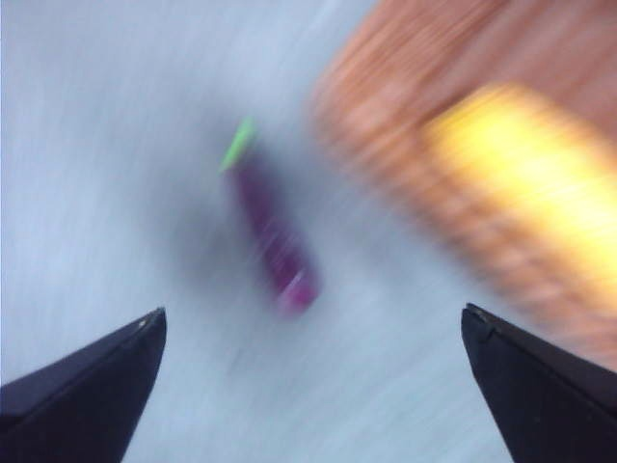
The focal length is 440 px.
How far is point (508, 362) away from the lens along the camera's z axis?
0.096 meters

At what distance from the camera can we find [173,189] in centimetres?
38.0

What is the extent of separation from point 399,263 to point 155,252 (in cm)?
19.9

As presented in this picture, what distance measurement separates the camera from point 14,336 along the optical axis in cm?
34.3

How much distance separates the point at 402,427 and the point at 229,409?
0.022m

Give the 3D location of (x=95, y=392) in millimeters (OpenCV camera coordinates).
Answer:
(-41, 30, 82)

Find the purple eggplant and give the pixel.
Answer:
[274, 242]

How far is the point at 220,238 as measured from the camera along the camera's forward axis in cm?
36.2

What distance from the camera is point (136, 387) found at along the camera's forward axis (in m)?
0.099

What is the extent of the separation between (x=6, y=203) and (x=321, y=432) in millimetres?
331

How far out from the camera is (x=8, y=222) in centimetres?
37.8

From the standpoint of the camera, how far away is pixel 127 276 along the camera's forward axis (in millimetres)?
356

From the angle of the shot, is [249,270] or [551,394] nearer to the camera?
[551,394]

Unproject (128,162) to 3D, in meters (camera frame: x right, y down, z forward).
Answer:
(-0.167, -0.062, 0.393)

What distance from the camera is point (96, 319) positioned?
0.345m

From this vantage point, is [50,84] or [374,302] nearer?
[374,302]

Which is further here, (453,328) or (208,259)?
(208,259)

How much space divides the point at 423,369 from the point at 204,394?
0.162 metres
